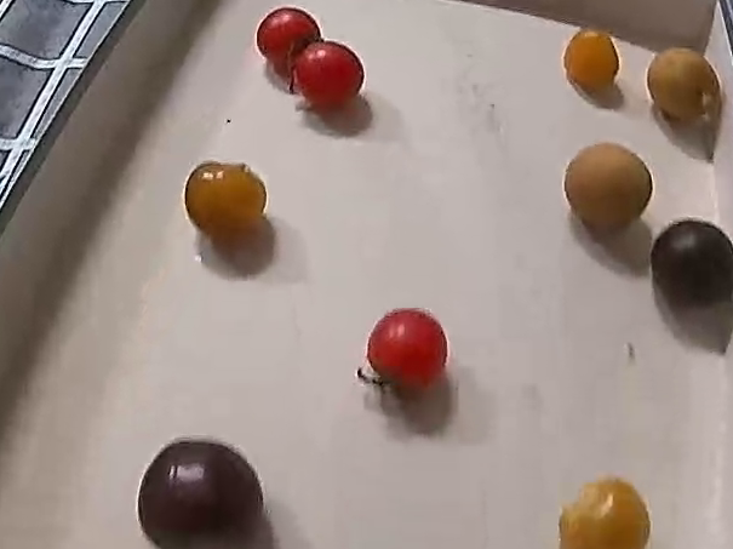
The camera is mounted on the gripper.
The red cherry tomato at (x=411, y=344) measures twenty millimetres across.
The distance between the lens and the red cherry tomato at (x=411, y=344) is one hundred eighty millimetres.
